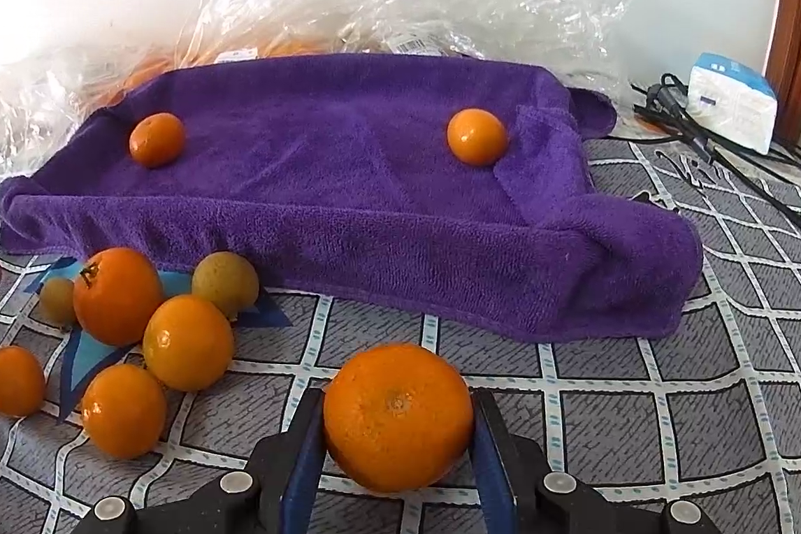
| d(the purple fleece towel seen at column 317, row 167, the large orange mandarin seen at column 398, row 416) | 6.8 in |
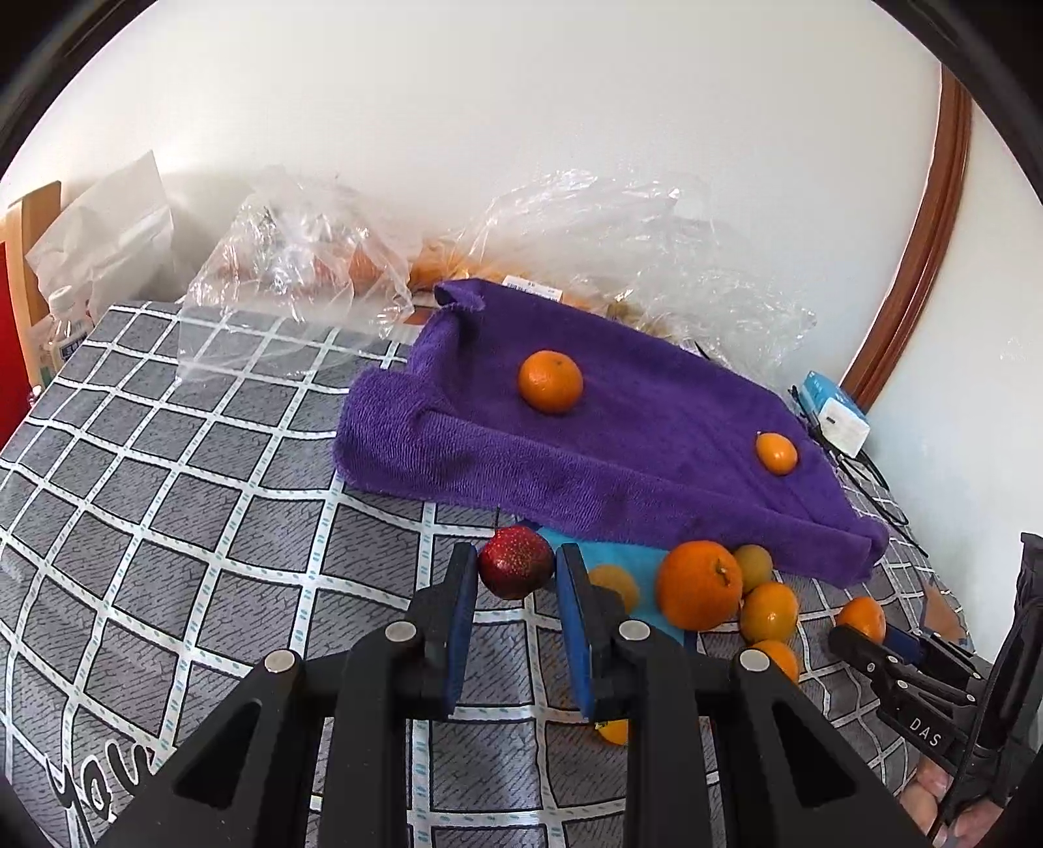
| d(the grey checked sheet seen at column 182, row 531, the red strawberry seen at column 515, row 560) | 5.3 in |
